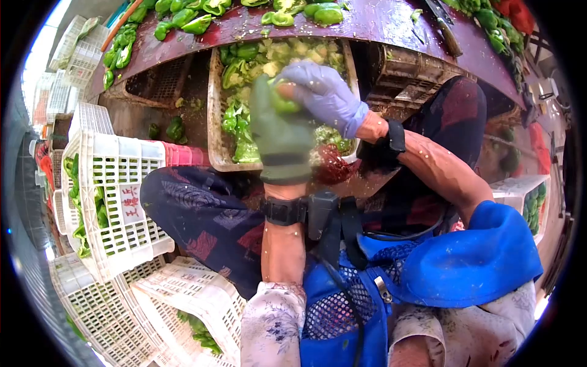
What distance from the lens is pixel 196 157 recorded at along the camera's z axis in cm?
64.4

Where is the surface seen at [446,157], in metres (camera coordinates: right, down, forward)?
(0.206, -0.019, 0.189)

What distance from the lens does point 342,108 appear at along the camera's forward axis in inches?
8.44

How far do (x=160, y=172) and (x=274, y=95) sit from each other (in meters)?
0.238

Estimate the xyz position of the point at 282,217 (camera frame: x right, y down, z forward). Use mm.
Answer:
(-12, 57, 229)

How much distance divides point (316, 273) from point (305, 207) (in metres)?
0.119

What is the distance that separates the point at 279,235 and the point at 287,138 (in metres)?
0.126

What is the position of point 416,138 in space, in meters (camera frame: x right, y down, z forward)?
(0.169, -0.045, 0.213)

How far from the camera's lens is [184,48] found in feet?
1.173

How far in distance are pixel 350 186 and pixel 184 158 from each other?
587 mm

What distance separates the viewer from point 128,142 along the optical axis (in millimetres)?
352

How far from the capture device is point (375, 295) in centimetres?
14.3

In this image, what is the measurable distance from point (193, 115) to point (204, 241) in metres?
0.690

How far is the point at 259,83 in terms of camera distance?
0.219 meters

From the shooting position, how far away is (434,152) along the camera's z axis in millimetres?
196

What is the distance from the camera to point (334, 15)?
0.274 m

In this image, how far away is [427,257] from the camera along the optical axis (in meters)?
0.120

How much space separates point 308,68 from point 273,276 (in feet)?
0.923
